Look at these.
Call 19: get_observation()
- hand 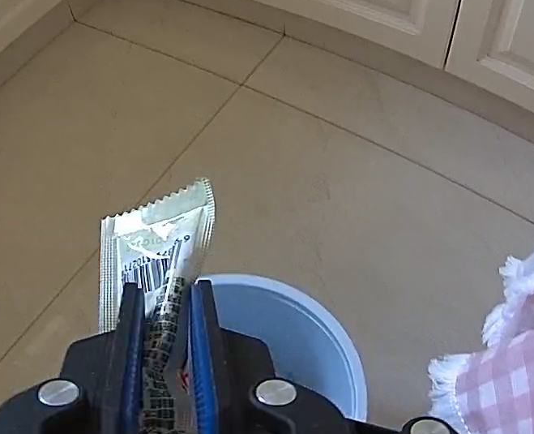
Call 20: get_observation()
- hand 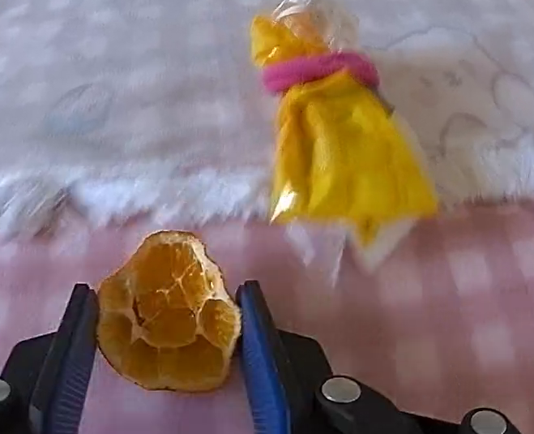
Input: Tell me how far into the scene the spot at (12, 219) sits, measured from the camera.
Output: Estimated at 14.6 cm.
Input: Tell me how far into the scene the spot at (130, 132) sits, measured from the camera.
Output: Approximately 16.8 cm.
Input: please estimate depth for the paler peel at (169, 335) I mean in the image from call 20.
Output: 11.5 cm.
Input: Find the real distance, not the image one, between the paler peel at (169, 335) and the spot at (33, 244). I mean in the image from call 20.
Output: Roughly 6.0 cm in a straight line.
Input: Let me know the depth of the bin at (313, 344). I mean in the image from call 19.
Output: That's 48.2 cm.
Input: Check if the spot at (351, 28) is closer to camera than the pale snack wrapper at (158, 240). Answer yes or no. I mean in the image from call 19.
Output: no
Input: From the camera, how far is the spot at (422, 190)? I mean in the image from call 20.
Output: Estimated at 13.5 cm.
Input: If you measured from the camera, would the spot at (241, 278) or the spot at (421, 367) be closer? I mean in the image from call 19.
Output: It's the spot at (241, 278).
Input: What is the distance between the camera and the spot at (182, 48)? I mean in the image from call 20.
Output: The spot at (182, 48) sits about 19.6 cm away.
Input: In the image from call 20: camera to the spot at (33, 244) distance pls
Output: Maybe 14.3 cm.
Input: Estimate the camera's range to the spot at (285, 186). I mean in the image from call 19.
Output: Close to 81.6 cm.
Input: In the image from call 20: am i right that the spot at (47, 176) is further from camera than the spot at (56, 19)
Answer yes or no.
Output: no
